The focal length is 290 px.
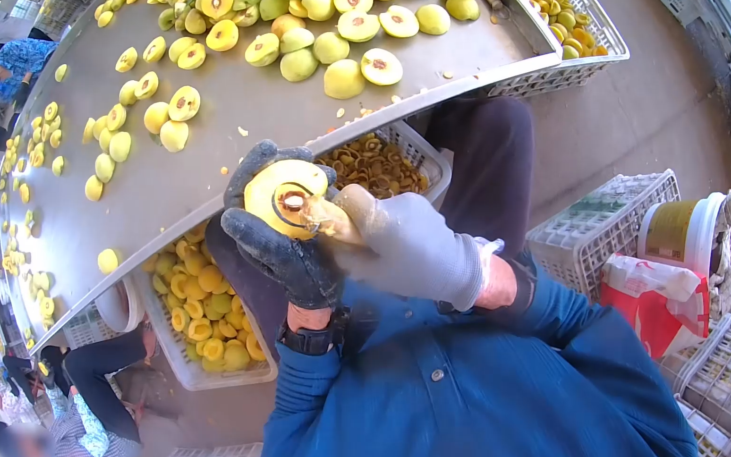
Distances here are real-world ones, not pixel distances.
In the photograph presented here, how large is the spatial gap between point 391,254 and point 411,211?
1.33 inches

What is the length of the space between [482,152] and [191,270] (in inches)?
26.51

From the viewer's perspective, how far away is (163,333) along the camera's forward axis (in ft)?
2.114

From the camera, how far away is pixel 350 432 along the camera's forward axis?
0.674 ft

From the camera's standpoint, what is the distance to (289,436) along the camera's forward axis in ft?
0.787

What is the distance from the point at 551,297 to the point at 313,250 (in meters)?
0.229

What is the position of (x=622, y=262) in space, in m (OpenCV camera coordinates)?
(0.562, 0.069, 0.445)

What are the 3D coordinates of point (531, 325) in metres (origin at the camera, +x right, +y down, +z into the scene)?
(0.161, 0.093, 0.237)

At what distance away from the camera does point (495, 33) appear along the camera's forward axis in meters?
0.398

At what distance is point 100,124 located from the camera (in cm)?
45.3

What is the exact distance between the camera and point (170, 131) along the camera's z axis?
16.80 inches

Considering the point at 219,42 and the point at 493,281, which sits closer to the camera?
the point at 493,281

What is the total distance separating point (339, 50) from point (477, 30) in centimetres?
25.0

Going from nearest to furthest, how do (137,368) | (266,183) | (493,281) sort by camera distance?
(266,183) → (493,281) → (137,368)

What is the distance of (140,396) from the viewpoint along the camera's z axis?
86.7 centimetres

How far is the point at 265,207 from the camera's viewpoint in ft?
0.657

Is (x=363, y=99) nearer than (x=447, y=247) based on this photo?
No

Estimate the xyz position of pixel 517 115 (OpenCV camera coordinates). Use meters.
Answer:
(0.205, -0.154, 0.333)

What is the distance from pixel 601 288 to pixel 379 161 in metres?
0.640

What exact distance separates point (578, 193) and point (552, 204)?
12.0 cm

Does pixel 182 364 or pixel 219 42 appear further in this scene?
pixel 182 364

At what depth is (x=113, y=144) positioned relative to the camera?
431mm

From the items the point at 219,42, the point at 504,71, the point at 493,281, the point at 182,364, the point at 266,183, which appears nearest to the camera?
the point at 266,183
